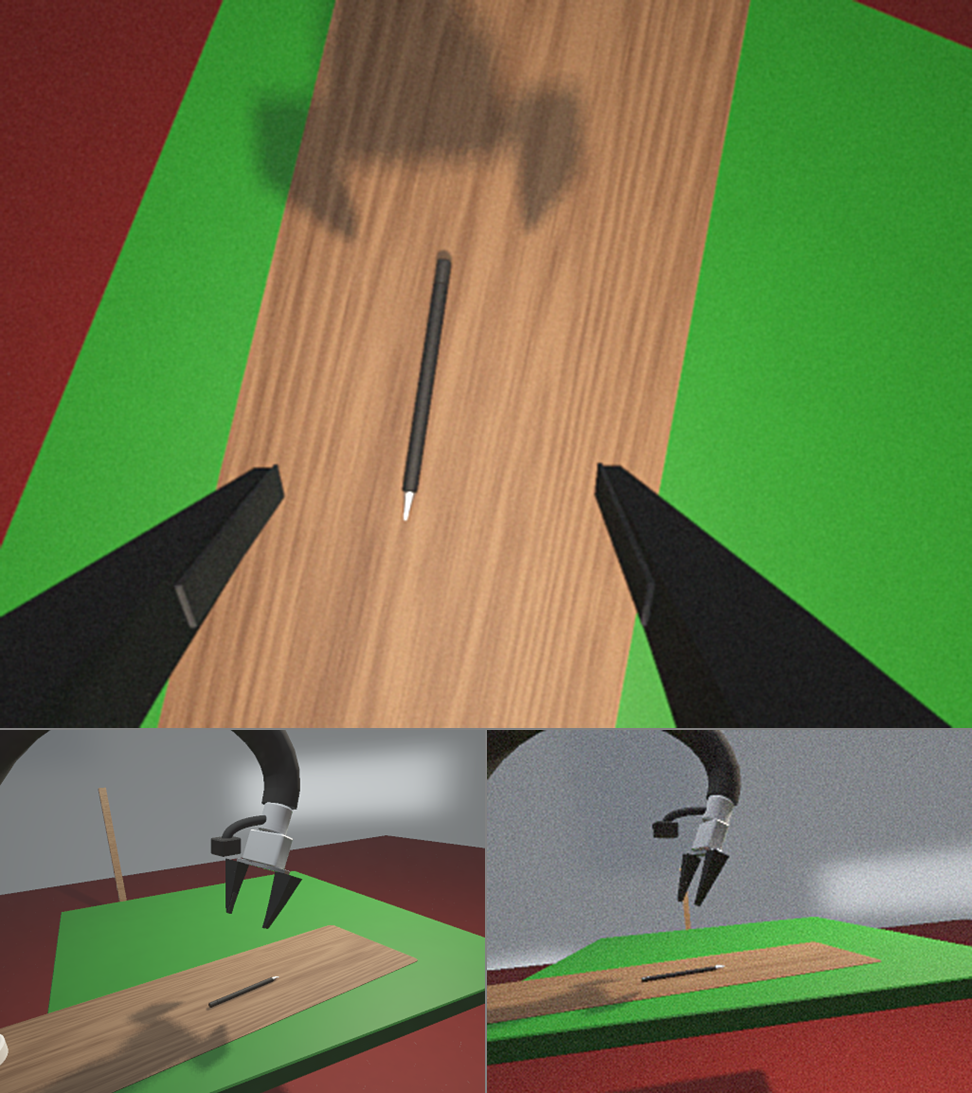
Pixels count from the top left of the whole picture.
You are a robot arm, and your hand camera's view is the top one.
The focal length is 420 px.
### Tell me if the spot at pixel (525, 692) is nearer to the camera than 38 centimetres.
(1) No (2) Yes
2

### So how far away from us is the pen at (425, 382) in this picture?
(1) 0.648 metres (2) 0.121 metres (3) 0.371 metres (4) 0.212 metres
4

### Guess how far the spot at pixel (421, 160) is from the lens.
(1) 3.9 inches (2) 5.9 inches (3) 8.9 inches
3

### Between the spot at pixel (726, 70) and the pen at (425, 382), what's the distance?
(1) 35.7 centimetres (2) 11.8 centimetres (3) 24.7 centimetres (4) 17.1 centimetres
3

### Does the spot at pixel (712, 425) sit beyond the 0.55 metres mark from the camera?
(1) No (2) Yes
1

